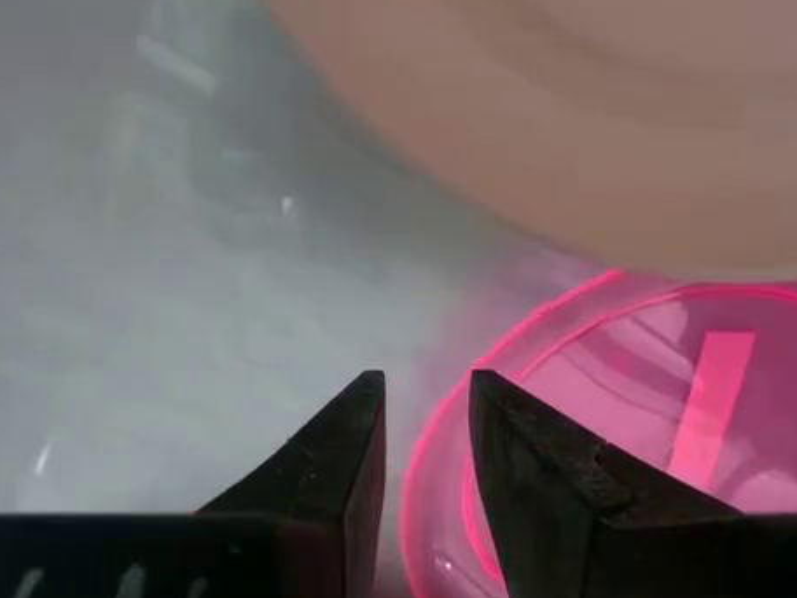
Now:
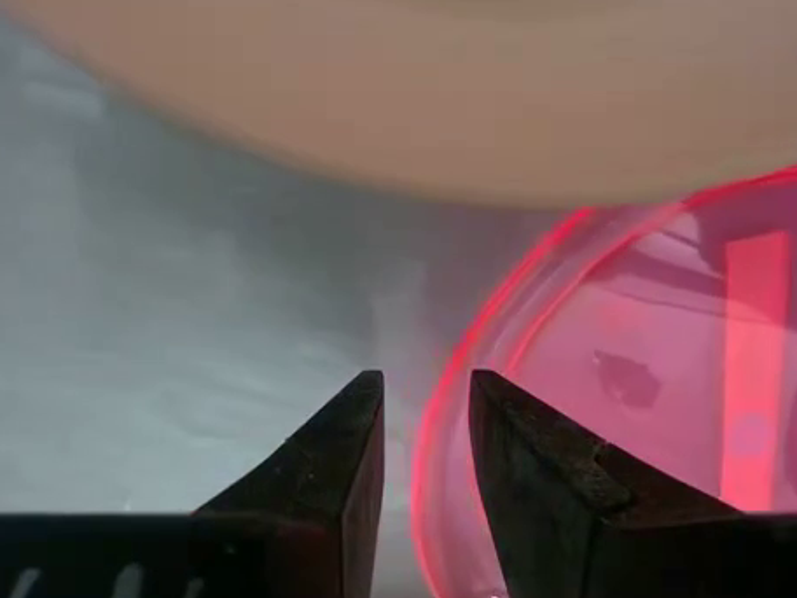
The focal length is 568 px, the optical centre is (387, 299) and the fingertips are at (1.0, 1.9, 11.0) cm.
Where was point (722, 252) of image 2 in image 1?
[701, 339]
